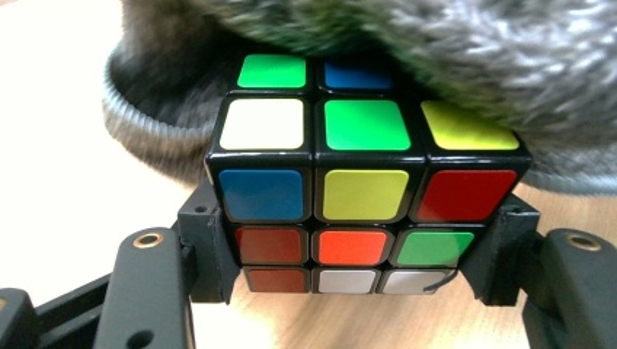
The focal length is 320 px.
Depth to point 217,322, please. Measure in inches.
5.6 inches
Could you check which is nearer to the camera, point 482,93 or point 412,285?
point 482,93
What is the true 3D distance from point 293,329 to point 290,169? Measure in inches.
4.1 inches
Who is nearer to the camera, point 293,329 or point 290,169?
point 290,169
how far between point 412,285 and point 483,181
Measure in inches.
1.8 inches
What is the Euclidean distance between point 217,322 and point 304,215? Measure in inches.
3.8 inches
